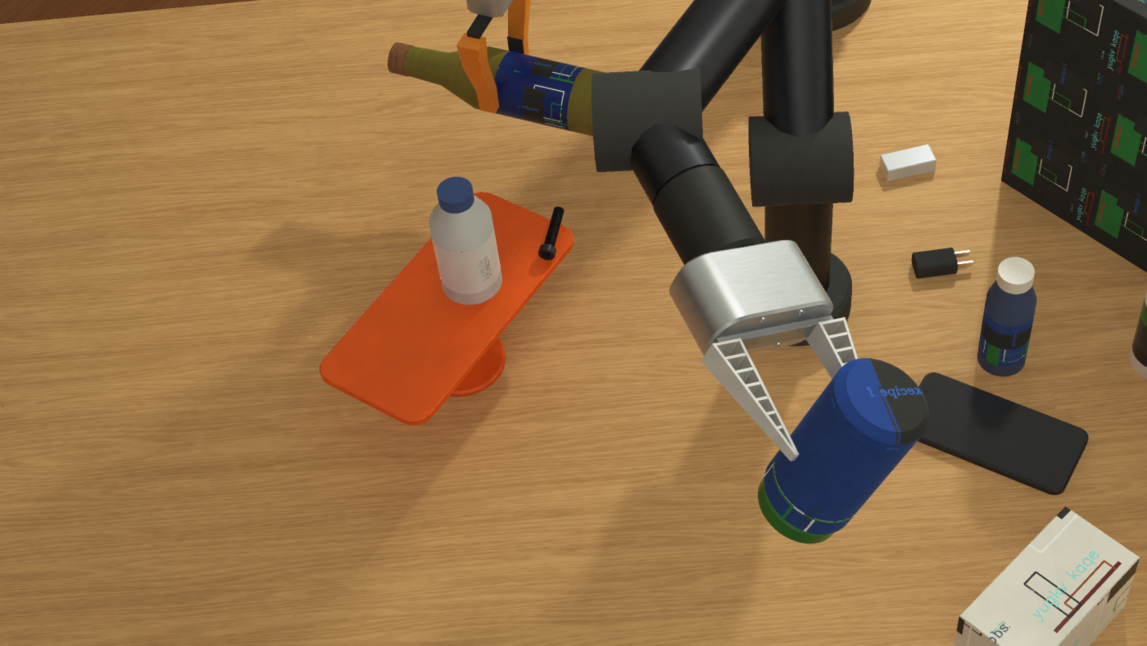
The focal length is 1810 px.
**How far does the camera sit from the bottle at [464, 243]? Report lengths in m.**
1.52 metres

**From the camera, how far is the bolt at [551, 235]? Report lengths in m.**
1.61 metres

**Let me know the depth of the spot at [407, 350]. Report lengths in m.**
1.56 metres

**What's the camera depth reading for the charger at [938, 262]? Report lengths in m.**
1.67 metres

